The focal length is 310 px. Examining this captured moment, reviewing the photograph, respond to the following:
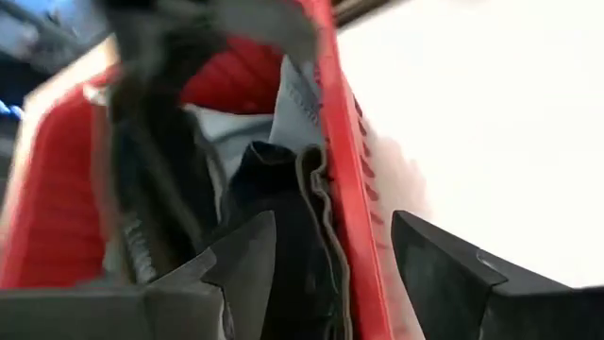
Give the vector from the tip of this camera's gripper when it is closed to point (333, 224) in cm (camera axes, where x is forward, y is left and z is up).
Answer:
(12.0, -1.2, -2.0)

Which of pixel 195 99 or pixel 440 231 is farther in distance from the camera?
pixel 195 99

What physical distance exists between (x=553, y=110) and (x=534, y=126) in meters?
0.027

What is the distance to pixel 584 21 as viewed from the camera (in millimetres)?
372

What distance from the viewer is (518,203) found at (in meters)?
0.349

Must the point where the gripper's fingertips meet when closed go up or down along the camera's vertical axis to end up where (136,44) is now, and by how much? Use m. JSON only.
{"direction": "up", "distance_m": 0.092}

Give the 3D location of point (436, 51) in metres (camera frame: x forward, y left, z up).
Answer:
(0.449, -0.195, 0.179)

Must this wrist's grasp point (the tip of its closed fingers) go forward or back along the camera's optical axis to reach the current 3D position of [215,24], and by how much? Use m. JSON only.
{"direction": "forward", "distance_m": 0.043}

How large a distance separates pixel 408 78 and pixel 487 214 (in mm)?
223

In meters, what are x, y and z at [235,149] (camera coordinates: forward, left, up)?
(0.400, 0.090, 0.030)

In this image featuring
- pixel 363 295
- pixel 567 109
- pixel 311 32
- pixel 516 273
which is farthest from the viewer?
pixel 567 109

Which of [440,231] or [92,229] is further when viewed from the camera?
[92,229]

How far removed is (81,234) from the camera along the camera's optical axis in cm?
43.8

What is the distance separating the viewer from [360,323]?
0.194 m

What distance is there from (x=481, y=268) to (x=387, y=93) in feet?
1.429

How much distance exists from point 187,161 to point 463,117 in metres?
0.358

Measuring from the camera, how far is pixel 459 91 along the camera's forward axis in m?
0.418

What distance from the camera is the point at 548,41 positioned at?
1.259 ft

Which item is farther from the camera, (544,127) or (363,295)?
(544,127)

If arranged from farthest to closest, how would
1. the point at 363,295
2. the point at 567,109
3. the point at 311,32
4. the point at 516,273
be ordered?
1. the point at 567,109
2. the point at 363,295
3. the point at 311,32
4. the point at 516,273

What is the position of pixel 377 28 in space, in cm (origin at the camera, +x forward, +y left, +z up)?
(50.8, -12.1, 24.0)

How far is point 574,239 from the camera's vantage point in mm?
318

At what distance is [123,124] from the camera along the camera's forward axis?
0.185 m

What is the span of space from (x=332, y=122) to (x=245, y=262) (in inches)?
7.39

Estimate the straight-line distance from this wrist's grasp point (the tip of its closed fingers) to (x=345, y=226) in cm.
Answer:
11.1

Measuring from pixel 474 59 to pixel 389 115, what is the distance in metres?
0.135

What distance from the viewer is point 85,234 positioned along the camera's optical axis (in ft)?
1.455
